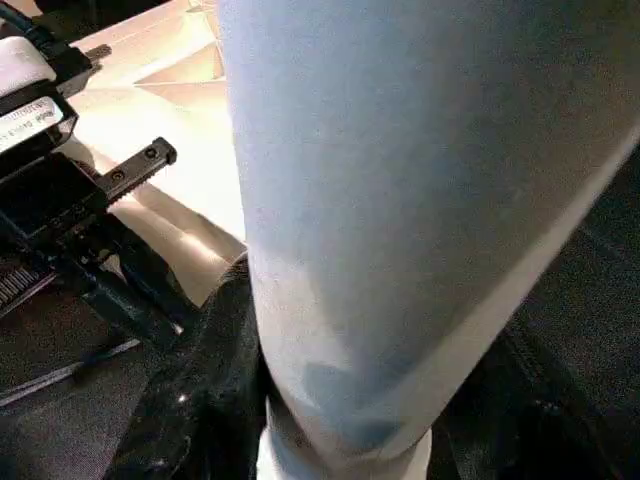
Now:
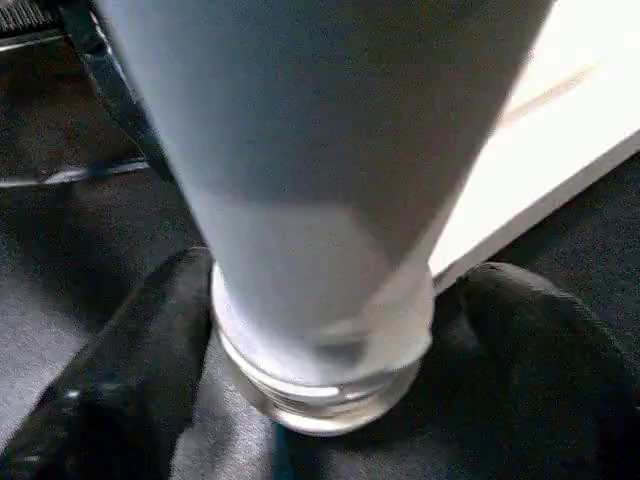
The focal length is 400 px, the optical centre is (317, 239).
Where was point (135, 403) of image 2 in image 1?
on the gripper
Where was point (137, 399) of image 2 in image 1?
on the gripper
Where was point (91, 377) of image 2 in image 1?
on the gripper
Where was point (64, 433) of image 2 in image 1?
on the gripper
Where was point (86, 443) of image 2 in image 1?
on the gripper
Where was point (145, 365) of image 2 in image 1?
on the gripper
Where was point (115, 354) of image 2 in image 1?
on the gripper
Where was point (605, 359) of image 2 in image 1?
on the gripper
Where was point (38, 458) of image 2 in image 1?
on the gripper
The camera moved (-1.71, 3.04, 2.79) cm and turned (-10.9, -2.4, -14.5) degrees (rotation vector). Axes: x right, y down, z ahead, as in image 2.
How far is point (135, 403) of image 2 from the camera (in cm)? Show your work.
Match in image 1: it moves with the camera, so can't triangulate
Depth ≈ 5.8 cm
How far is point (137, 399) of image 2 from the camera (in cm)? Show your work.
Match in image 1: it moves with the camera, so can't triangulate
Depth ≈ 5.8 cm
